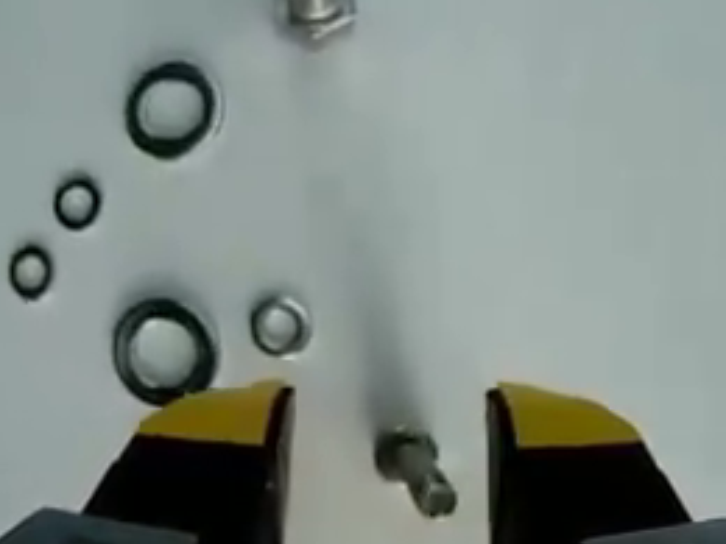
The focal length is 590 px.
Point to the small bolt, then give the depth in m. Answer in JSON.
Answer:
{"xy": [417, 470], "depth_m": 0.140}

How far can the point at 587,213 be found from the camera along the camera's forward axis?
0.637 ft

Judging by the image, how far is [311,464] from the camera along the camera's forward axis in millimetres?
180

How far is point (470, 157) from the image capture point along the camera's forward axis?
0.637 feet

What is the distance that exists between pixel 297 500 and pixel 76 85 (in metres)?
0.161

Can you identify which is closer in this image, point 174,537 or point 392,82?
point 174,537

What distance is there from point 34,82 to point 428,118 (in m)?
0.146

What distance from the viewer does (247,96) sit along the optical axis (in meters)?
0.193

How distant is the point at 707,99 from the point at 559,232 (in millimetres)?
90

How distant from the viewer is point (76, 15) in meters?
0.193

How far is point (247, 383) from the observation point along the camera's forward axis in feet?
0.596

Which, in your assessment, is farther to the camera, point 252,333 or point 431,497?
point 252,333

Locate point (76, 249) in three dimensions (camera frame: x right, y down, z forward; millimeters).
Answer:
(-95, -4, 183)

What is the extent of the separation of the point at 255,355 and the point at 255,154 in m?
0.065

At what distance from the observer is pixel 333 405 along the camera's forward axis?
18.2 centimetres

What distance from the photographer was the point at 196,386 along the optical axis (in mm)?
180

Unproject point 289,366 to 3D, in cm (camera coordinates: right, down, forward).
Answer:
(-2.3, 3.0, 18.3)
